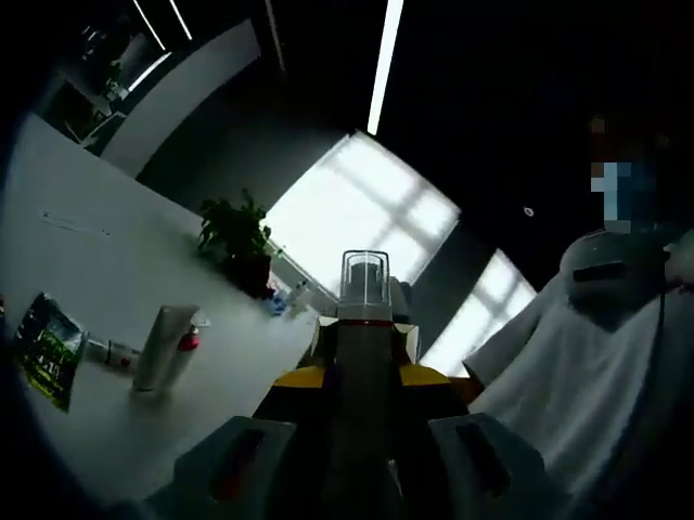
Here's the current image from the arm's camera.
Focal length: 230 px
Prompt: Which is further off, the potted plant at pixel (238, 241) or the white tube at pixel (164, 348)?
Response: The potted plant, I'd say.

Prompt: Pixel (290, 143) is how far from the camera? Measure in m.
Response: I'd say 2.52 metres.

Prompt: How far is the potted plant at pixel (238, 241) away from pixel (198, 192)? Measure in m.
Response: 2.21 metres or so.

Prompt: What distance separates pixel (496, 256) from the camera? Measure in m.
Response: I'd say 2.56 metres.

